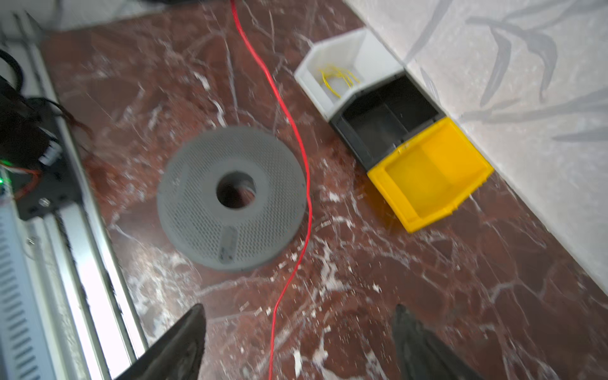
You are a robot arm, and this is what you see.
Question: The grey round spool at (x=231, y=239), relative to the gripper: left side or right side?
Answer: Left.

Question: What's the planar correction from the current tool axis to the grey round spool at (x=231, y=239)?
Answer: Left: 8.1 centimeters, down: 8.8 centimeters.

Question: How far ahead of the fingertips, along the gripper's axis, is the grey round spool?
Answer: 15.9 centimeters.

